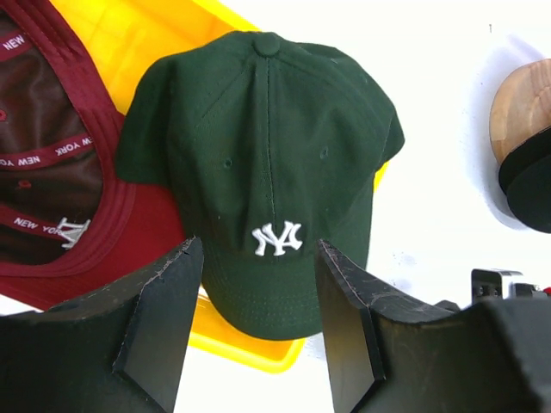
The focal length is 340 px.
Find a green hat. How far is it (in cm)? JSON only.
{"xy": [269, 132], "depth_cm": 21.1}
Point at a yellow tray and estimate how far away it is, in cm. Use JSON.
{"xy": [125, 34], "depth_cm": 29.2}
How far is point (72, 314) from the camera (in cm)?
6.6
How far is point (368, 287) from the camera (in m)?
0.090
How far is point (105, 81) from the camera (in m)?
0.292
